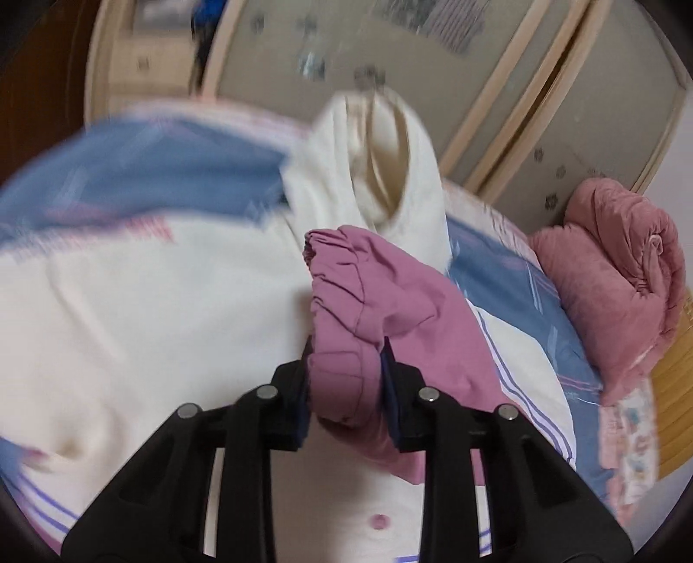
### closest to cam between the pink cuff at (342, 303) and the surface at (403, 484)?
The pink cuff at (342, 303).

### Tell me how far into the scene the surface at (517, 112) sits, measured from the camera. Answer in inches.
24.5 in.

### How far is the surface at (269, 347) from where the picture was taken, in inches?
7.9 in.

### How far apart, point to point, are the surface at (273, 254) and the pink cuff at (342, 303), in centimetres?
14.8 cm.

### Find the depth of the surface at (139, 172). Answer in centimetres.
26.5 cm.

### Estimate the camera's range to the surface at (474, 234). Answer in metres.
0.568 m.

